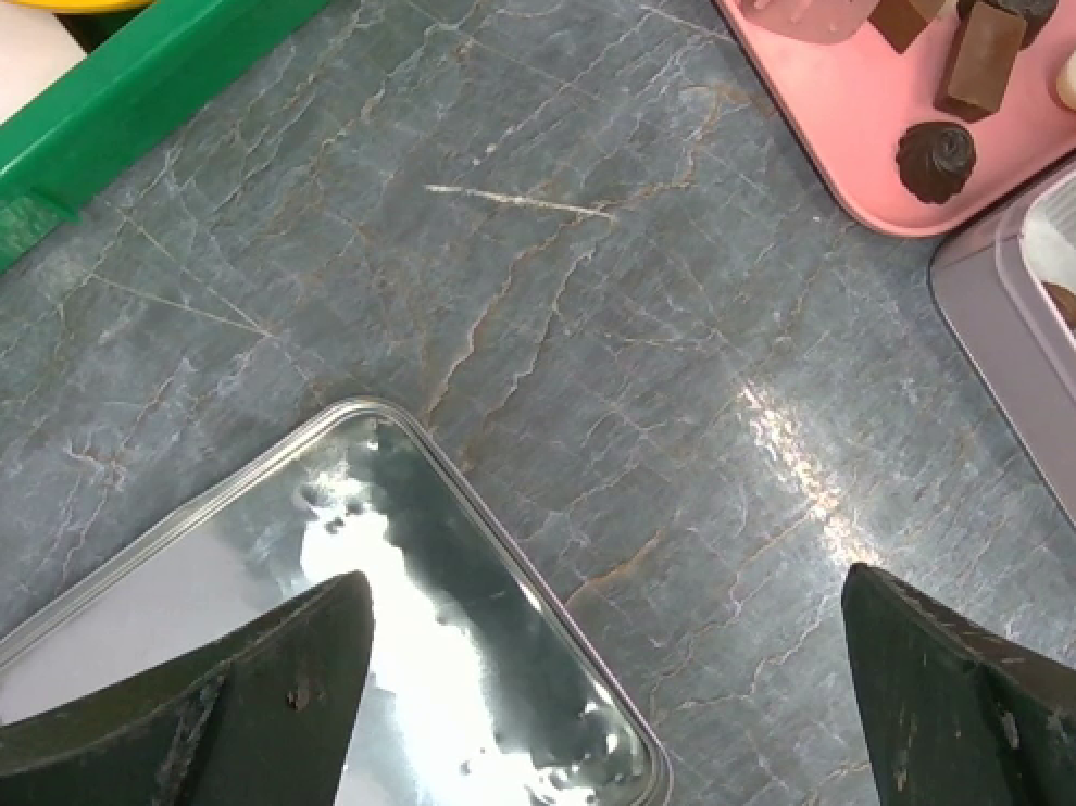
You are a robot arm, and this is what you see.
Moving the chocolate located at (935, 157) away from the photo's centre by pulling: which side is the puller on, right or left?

Right

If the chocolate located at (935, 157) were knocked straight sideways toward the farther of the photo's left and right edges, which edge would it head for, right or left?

Left

